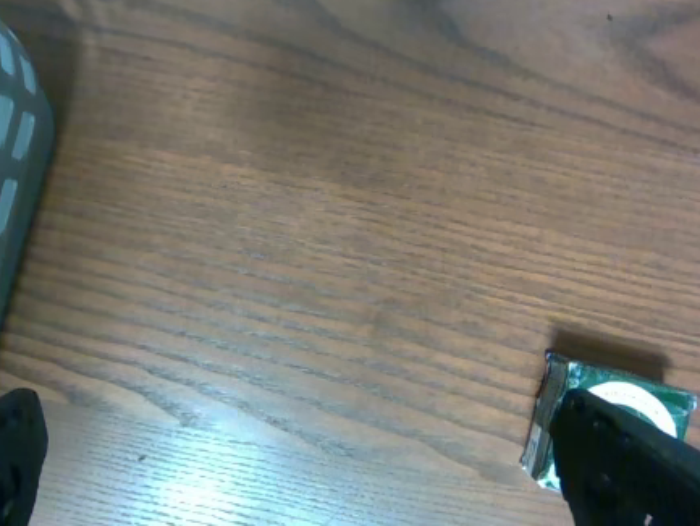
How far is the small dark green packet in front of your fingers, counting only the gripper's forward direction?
117 mm.
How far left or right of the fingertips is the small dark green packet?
Right: 176 mm.
